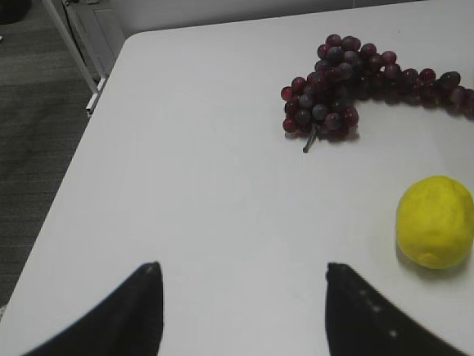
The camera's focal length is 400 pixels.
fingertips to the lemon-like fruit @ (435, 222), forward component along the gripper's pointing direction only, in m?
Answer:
About 0.181 m.
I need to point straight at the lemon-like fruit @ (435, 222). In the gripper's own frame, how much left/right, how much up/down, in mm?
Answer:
149 mm to the right / 63 mm down.
